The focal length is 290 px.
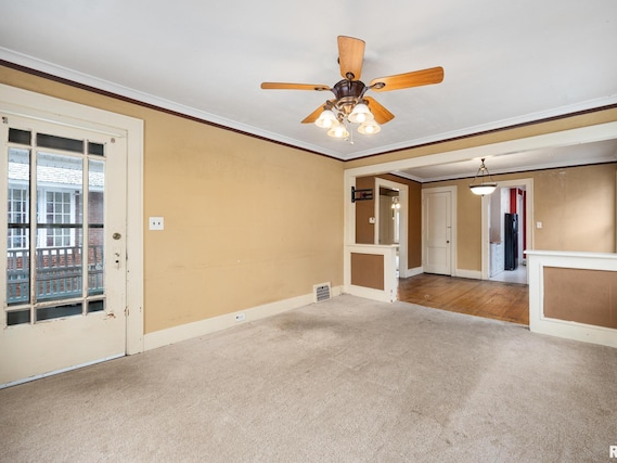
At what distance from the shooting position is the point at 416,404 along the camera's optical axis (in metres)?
1.95

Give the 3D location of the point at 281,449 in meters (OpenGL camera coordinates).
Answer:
(-0.15, -1.19, -1.58)

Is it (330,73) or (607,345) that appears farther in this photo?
(607,345)

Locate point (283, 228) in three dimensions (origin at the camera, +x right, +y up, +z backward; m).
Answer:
(-0.35, 0.05, -4.17)

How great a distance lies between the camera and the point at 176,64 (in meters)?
2.33

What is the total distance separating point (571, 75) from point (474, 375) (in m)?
2.64

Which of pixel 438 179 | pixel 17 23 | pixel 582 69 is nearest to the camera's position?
pixel 17 23

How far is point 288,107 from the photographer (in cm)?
308

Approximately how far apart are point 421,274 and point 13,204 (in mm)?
7210

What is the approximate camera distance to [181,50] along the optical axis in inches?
84.2

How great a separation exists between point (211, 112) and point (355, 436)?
129 inches

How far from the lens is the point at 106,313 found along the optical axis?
8.77 ft

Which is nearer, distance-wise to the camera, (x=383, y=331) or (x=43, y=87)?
(x=43, y=87)

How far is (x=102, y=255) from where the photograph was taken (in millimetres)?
2668

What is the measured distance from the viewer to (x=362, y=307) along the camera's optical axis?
432 cm

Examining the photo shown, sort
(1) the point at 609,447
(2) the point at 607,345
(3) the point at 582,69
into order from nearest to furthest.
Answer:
(1) the point at 609,447, (3) the point at 582,69, (2) the point at 607,345

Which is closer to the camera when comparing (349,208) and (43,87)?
(43,87)

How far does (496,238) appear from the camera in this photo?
765cm

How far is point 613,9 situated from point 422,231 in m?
6.05

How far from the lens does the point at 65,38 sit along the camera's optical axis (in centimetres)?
203

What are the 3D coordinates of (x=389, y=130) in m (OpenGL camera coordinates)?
(1.07, 1.32, -3.76)

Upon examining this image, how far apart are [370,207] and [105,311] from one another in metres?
4.53

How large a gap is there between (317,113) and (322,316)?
2.66 metres
